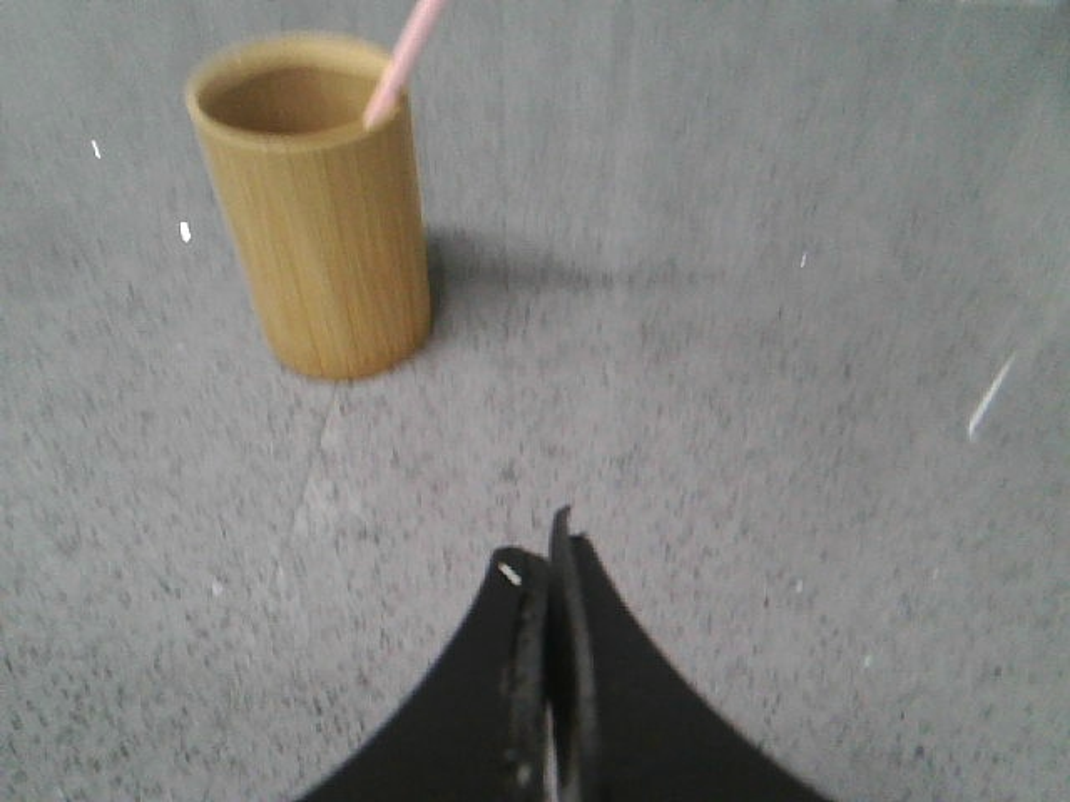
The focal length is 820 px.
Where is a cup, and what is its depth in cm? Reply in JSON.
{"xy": [318, 191], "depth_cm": 30.2}
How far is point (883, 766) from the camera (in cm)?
27.5
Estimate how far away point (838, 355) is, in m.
0.395
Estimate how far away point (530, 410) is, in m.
0.373
